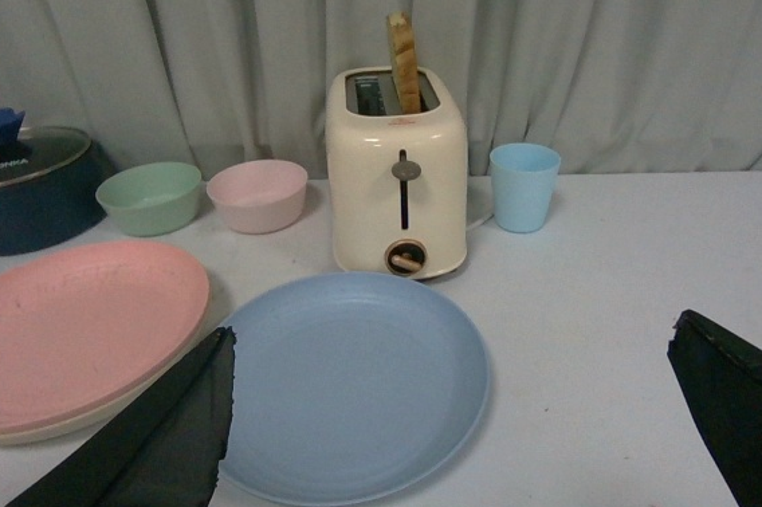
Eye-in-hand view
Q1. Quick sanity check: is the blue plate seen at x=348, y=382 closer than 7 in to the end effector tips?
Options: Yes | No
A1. No

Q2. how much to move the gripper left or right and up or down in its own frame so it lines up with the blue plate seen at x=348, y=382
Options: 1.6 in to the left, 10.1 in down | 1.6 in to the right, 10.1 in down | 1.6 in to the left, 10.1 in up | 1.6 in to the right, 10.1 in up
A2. 1.6 in to the left, 10.1 in down

